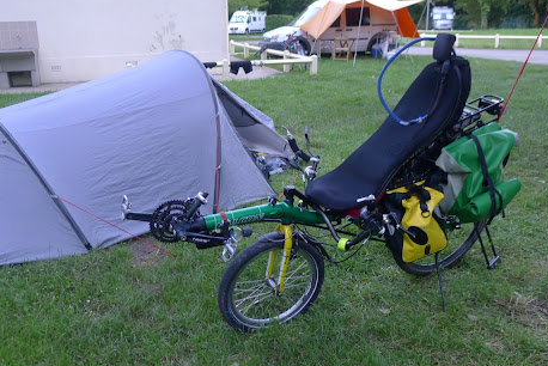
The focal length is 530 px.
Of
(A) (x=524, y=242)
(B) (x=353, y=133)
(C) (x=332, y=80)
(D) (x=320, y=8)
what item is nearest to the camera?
(A) (x=524, y=242)

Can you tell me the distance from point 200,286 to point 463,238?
203 cm

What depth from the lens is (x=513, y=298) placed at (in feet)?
10.9

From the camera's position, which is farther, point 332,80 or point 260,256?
point 332,80

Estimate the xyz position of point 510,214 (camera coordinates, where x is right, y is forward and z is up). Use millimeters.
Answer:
(1957, 4518, -264)

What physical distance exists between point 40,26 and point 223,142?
29.3 ft

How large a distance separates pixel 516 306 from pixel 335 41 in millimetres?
14133

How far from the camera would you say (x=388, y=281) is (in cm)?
357

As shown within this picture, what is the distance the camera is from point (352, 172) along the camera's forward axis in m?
3.26

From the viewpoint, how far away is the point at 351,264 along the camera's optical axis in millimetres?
3760

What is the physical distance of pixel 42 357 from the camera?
2742 mm

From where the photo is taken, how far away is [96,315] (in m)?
3.14

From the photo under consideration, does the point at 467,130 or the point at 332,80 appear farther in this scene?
the point at 332,80

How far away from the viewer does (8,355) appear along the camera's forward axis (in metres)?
2.72

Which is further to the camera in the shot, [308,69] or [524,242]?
[308,69]

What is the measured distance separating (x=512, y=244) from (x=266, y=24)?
3132 cm

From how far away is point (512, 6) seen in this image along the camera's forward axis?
123ft

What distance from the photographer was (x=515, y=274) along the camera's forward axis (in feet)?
11.8

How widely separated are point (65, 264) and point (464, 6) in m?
39.1

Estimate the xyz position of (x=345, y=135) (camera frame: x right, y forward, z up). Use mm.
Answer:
(899, 6813, 598)

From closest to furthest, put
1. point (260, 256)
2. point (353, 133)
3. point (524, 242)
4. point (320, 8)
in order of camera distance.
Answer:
point (260, 256)
point (524, 242)
point (353, 133)
point (320, 8)

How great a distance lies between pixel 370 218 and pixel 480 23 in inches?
1542

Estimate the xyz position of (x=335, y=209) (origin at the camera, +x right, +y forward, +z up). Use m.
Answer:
(0.34, 3.01, -0.15)
